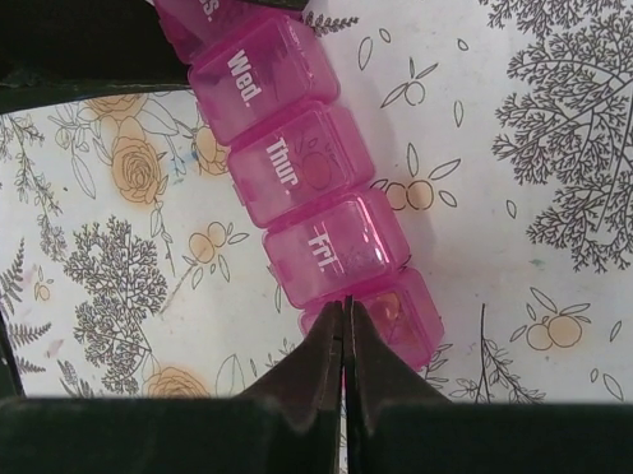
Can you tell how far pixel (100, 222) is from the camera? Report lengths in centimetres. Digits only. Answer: 22.4
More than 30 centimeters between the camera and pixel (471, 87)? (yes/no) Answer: No
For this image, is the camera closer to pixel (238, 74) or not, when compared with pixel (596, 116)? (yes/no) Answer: No
